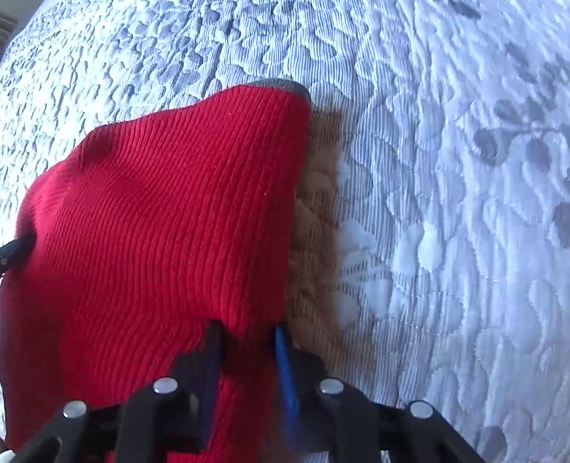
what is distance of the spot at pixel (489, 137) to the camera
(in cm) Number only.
13.8
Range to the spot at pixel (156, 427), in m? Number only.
0.054
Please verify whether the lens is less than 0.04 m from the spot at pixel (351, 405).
no
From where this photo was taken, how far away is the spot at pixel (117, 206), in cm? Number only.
14.1
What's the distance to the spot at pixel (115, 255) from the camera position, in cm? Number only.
13.0
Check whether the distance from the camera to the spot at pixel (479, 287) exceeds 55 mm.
yes
